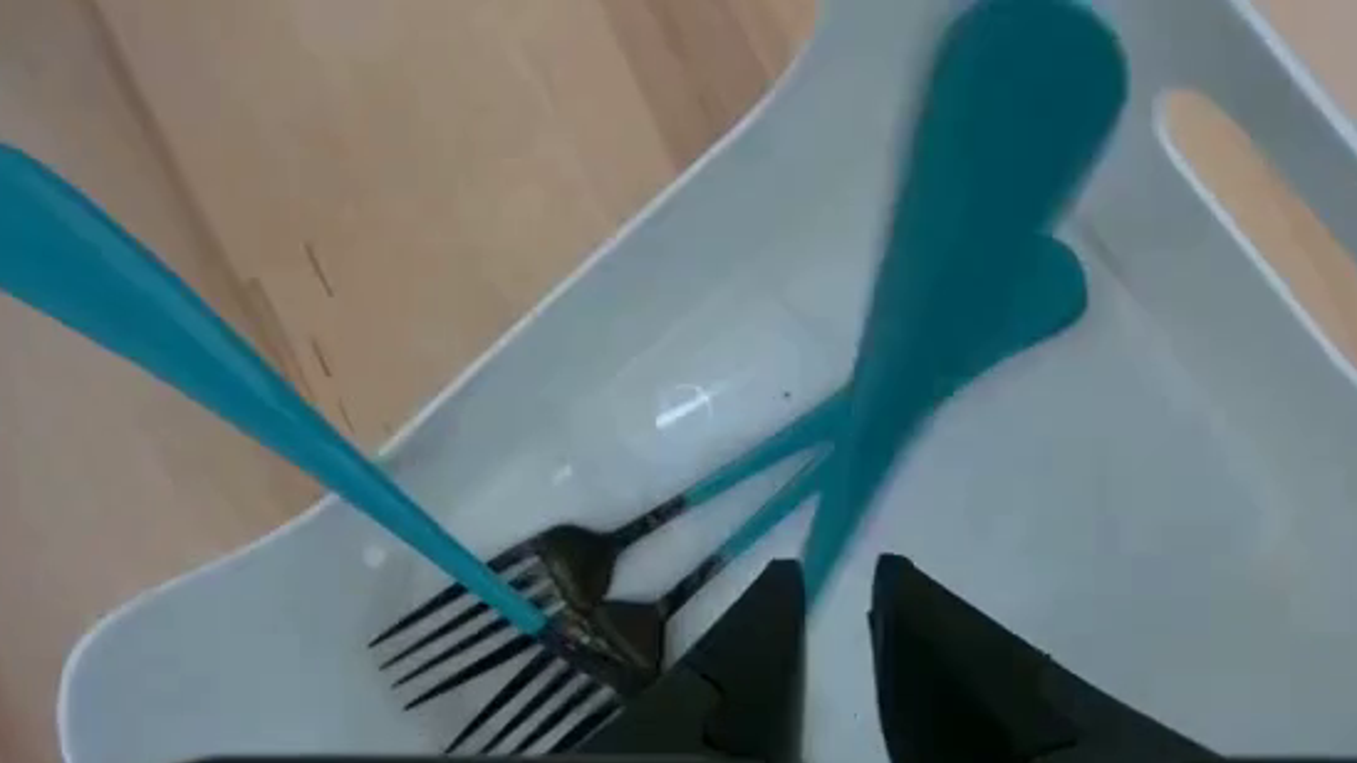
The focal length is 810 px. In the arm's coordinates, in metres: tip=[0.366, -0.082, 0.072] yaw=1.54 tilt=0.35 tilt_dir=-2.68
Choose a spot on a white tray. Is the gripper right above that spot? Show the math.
White tray: at (1266, 546)
Going straight down, the gripper lands at: (872, 516)
Gap right in the image ~ 0.084 m
Gap up in the image ~ -0.005 m
Image right, in the arm's axes = (cos(yaw), sin(yaw)) = (cos(1.54), sin(1.54)) = (0.031, 1.000)
Image up, in the arm's axes = (-sin(yaw), cos(yaw)) = (-1.000, 0.031)
Move = gap right * image right + gap up * image up = 0.084 * (0.031, 1.000) + (-0.005) * (-1.000, 0.031) = (0.008, 0.084) m
Goal = tip + move = (0.366, -0.082) + (0.008, 0.084) = (0.374, 0.002) m
Length of the move = sqrt(0.008**2 + 0.084**2) = 0.084 m
Lined up (within 0.02 m)? 0.084 >= 0.02, so no
